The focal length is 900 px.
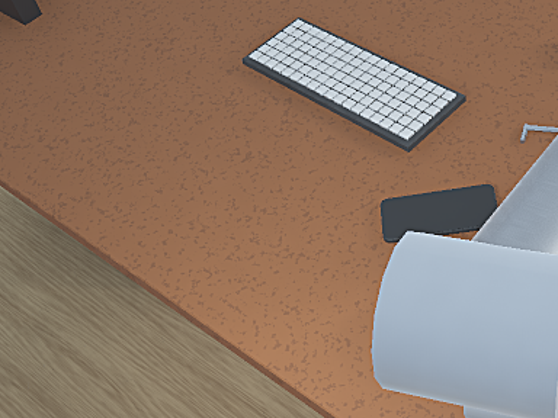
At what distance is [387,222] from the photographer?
116.9cm

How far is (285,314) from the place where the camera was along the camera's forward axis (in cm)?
112.1

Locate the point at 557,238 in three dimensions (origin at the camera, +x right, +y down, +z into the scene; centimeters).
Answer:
(17.0, 1.8, 53.3)

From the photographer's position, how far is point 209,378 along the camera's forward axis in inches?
81.16

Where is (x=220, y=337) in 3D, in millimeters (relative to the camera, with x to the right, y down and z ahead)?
(-71, 159, 1131)

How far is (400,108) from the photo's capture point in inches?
51.04

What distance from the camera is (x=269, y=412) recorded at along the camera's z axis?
1.963 meters

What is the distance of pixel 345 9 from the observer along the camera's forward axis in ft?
4.968

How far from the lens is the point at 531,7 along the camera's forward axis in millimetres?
1409

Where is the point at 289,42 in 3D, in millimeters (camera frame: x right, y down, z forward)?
(18, -269, 1457)

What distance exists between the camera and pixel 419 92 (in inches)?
51.58

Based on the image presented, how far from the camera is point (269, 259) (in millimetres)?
1187
